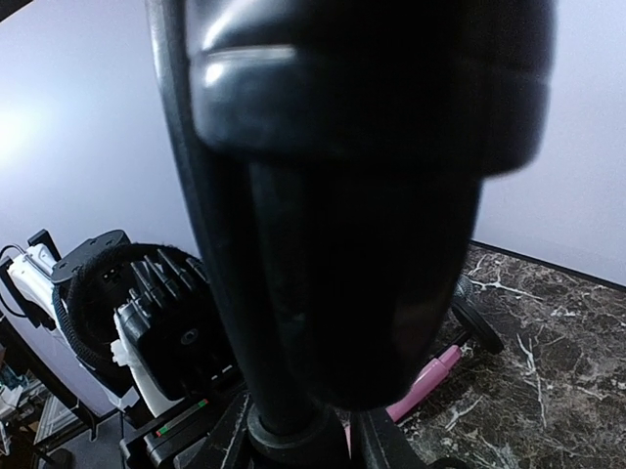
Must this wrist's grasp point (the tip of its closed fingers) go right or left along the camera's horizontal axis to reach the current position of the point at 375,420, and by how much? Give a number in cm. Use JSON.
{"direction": "right", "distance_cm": 1.7}

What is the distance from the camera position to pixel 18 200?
0.520m

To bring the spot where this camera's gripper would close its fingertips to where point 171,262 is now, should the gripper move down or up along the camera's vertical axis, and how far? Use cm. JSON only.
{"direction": "up", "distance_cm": 4.3}

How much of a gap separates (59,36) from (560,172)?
986 mm

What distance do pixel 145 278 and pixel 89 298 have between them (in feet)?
0.324

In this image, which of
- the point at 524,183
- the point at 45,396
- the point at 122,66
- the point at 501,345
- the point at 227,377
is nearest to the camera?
the point at 227,377

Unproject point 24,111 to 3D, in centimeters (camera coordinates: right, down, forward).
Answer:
(-57.4, -25.4, 49.0)

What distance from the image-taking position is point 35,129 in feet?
1.672

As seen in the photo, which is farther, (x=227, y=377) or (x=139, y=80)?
(x=139, y=80)

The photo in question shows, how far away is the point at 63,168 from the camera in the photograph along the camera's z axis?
0.556 metres

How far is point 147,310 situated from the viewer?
88mm

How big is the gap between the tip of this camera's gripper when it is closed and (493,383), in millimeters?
434

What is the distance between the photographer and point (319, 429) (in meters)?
0.065

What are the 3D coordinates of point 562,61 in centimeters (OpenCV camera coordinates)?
(36.7, -24.8, 33.2)

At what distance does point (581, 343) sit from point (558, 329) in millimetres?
48

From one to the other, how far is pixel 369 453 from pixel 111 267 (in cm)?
15.9

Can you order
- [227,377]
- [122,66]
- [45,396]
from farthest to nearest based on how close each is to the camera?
1. [45,396]
2. [122,66]
3. [227,377]

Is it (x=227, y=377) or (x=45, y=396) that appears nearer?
(x=227, y=377)

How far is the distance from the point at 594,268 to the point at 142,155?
90.5 centimetres

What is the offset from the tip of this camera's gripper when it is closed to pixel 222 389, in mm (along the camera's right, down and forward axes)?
(-40, 23, 54)

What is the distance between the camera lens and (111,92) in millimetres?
566

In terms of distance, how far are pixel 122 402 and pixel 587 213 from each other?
0.832 meters

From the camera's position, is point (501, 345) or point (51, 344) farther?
point (51, 344)

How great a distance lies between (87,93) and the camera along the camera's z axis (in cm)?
54.4

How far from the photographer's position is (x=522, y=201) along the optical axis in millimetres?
541

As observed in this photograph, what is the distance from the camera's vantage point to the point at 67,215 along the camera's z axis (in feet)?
1.895

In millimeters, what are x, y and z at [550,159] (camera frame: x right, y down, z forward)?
(408, -125, 443)
